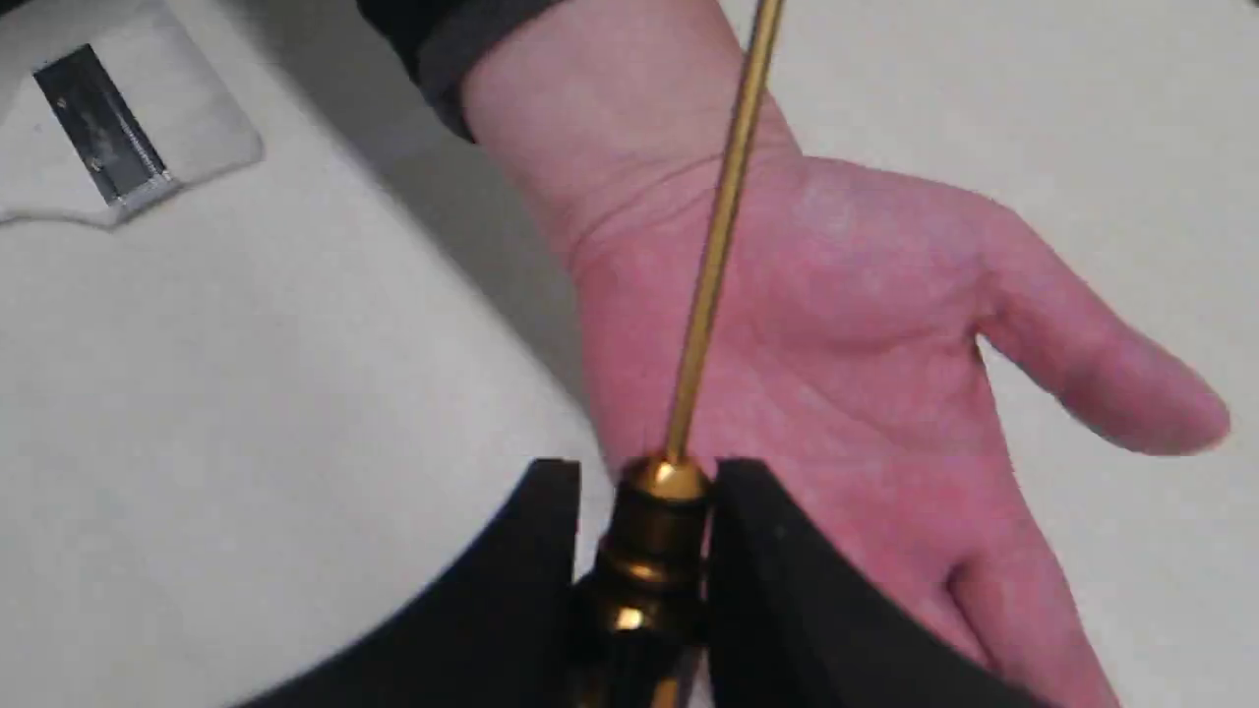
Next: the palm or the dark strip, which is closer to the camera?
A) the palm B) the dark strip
A) the palm
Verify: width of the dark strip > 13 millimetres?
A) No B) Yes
B) Yes
